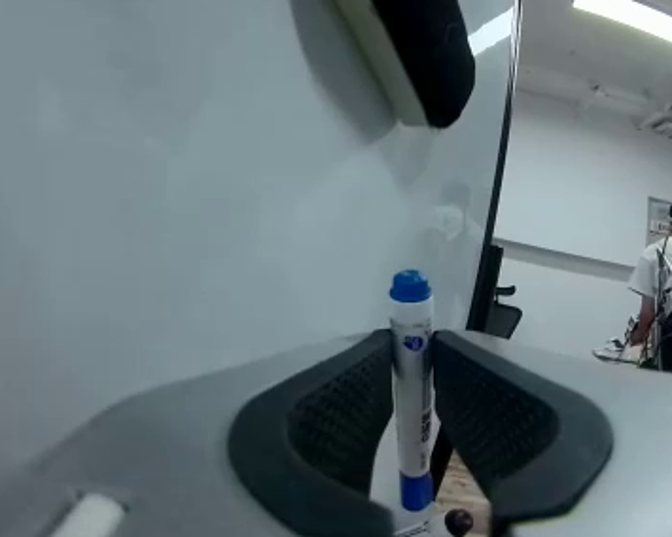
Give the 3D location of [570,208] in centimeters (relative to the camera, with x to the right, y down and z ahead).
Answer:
(224.5, -47.8, 211.3)

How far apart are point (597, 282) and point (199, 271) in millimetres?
3188

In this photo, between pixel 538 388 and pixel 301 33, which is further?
pixel 301 33

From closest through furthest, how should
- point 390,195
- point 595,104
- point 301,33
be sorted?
point 301,33 → point 390,195 → point 595,104

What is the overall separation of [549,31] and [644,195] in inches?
78.81

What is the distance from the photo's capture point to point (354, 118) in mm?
124

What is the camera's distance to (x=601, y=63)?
145.2 centimetres

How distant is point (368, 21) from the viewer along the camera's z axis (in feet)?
0.30

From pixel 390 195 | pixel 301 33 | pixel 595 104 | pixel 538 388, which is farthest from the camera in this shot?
pixel 595 104

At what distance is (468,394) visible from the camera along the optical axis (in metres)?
0.09

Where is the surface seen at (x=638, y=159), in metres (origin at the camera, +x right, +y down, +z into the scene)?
(3.130, -0.974, 1.759)

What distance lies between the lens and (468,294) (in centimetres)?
29.1

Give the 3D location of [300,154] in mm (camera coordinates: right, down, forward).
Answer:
(-16, -45, 110)

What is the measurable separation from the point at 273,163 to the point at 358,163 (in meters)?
0.05

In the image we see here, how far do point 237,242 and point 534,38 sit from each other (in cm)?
312.6

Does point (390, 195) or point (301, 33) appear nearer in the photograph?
point (301, 33)

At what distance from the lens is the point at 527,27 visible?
5.063 ft

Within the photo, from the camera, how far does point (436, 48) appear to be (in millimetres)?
99

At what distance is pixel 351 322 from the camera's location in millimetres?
160

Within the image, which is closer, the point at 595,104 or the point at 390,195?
the point at 390,195

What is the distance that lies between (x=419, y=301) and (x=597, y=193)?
321.0cm

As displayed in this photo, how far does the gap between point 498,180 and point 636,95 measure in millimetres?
3217

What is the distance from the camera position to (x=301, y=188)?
0.12 m
